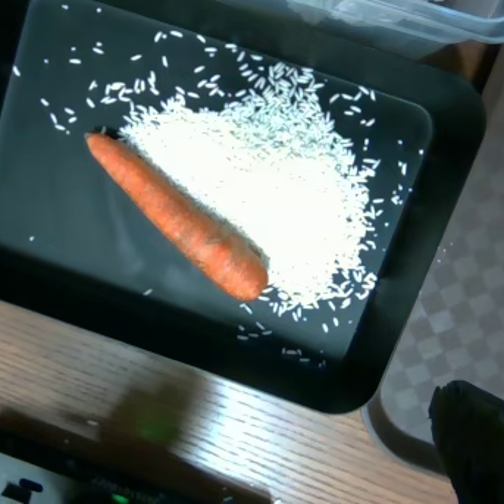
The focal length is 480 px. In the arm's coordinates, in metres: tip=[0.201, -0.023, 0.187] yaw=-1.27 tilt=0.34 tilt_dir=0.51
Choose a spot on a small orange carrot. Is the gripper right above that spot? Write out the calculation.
Small orange carrot: at (215, 247)
Where the gripper would land: (224, 262)
Error right in the image ≈ -0.006 m
Error up in the image ≈ 0.008 m
Image right, in the arm's axes = (cos(yaw), sin(yaw)) = (cos(-1.27), sin(-1.27)) = (0.296, -0.955)
Image up, in the arm's axes = (-sin(yaw), cos(yaw)) = (0.955, 0.296)
Move = error right × image right + error up × image up = -0.006 × (0.296, -0.955) + 0.008 × (0.955, 0.296) = (0.006, 0.008) m
New position = tip + move = (0.201, -0.023) + (0.006, 0.008) = (0.207, -0.015) m
Distance to move = √(0.006² + 0.008²) = 0.010 m
Lined up (within 0.02 m)? 0.010 < 0.02, so yes
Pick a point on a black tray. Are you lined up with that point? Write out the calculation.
Black tray: at (18, 188)
Where the gripper would land: (224, 262)
Error right in the image ≈ -0.130 m
Error up in the image ≈ 0.039 m
Image right, in the arm's axes = (cos(yaw), sin(yaw)) = (cos(-1.27), sin(-1.27)) = (0.296, -0.955)
Image up, in the arm's axes = (-sin(yaw), cos(yaw)) = (0.955, 0.296)
Move = error right × image right + error up × image up = -0.130 × (0.296, -0.955) + 0.039 × (0.955, 0.296) = (-0.001, 0.136) m
New position = tip + move = (0.201, -0.023) + (-0.001, 0.136) = (0.200, 0.113) m
Distance to move = √((-0.001)² + 0.136²) = 0.136 m
Lined up (within 0.02 m)? 0.136 ≥ 0.02, so no
